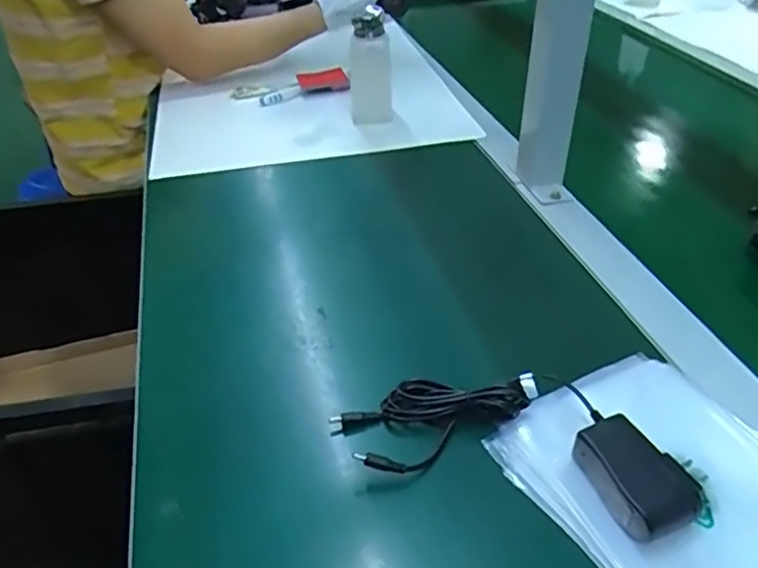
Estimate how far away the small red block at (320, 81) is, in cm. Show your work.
Edge pixels: (298, 85), (348, 77)
Physical size ≈ 7.4 cm
Size in pixels = √((348 - 298)² + (85 - 77)²) = 51 px
Focal length ≈ 630 px
Depth = focal length · physical size / size in pixels = 630 · 7.4 / 51 = 91.4 cm
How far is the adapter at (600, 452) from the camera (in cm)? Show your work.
Edge pixels: (330, 418), (713, 523)
Physical size ≈ 26.6 cm
Size in pixels = √((713 - 330)² + (523 - 418)²) = 397 px
Depth = focal length · physical size / size in pixels = 630 · 26.6 / 397 = 42.2 cm
